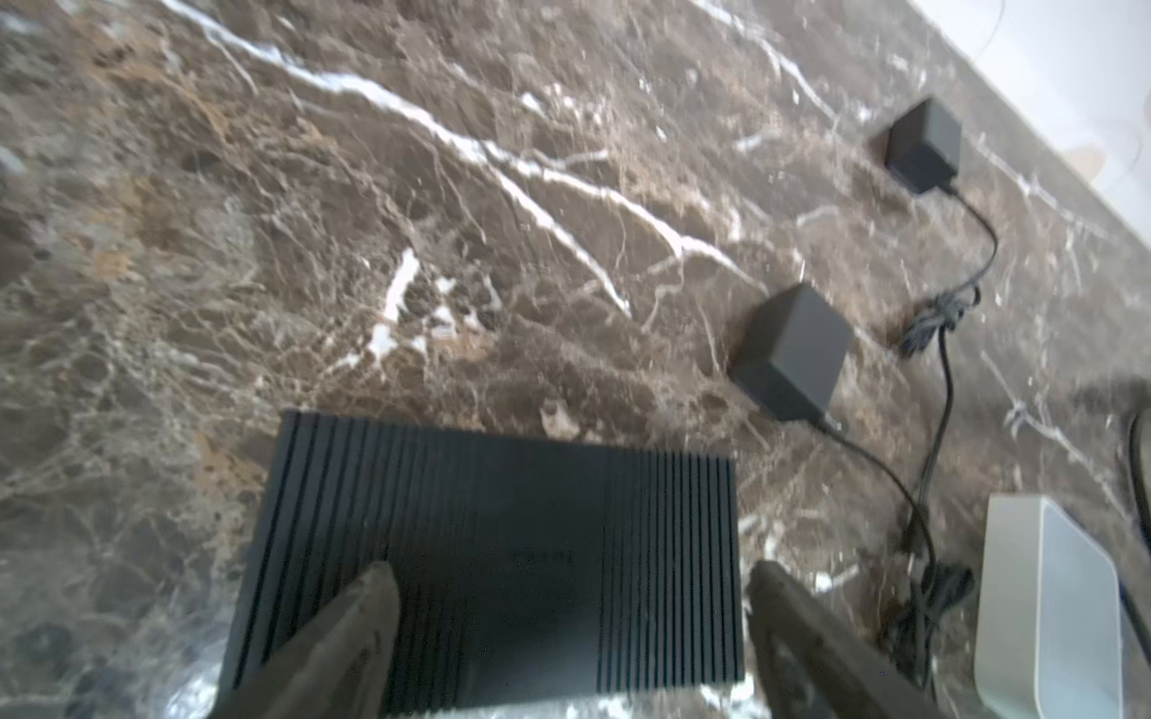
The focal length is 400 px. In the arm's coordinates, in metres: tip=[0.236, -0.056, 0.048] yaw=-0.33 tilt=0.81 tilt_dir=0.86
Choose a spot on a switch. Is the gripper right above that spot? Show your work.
Switch: at (498, 529)
Spot straight below the gripper: (542, 575)
Gap right in the picture ≈ -0.012 m
Gap up in the picture ≈ 0.012 m
Picture right, in the arm's axes = (cos(yaw), sin(yaw)) = (cos(-0.33), sin(-0.33)) = (0.946, -0.324)
Picture up, in the arm's axes = (-sin(yaw), cos(yaw)) = (0.324, 0.946)
Move = gap right · picture right + gap up · picture up = -0.012 · (0.946, -0.324) + 0.012 · (0.324, 0.946) = (-0.007, 0.015) m
Target = tip + move = (0.236, -0.056) + (-0.007, 0.015) = (0.229, -0.041) m
Distance to move = √((-0.007)² + 0.015²) = 0.017 m
Lined up (within 0.02 m)? 0.017 < 0.02, so yes
